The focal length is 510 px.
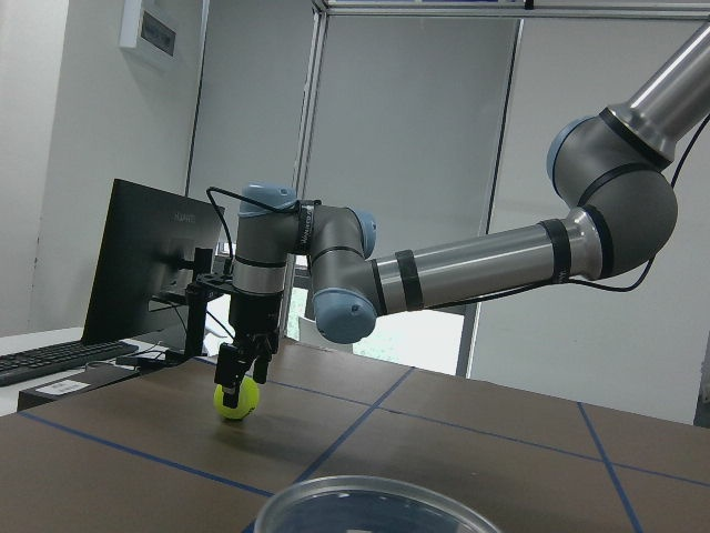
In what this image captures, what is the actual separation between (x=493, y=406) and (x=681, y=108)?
2.209ft

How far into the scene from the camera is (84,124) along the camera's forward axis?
2192mm

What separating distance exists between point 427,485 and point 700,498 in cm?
42.5

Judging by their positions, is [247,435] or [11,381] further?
[11,381]

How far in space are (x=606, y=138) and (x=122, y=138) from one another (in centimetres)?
231.6

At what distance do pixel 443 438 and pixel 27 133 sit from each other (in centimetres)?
205.7

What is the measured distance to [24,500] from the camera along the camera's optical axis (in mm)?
493

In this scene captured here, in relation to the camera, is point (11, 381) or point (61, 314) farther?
point (61, 314)

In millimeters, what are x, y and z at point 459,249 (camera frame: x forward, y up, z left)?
(629, 24, -128)

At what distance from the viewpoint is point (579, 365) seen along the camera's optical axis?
7.442 ft

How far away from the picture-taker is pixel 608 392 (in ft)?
7.328

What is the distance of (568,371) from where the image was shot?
7.480ft

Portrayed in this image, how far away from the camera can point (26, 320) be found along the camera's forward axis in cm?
205.9

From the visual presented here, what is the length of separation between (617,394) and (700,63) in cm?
196.4

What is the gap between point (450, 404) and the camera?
1.036 meters

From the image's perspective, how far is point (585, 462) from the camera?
825mm

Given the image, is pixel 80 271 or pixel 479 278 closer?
pixel 479 278

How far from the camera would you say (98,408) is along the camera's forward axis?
2.452ft

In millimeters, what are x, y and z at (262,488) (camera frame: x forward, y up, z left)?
(589, -251, 106)

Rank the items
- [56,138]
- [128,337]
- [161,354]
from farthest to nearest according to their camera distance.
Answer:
[56,138], [161,354], [128,337]

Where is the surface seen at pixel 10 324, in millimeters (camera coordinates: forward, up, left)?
(2073, -227, 1392)

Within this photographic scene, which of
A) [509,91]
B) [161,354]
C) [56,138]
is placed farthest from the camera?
[509,91]

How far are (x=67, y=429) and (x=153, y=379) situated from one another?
0.253 metres
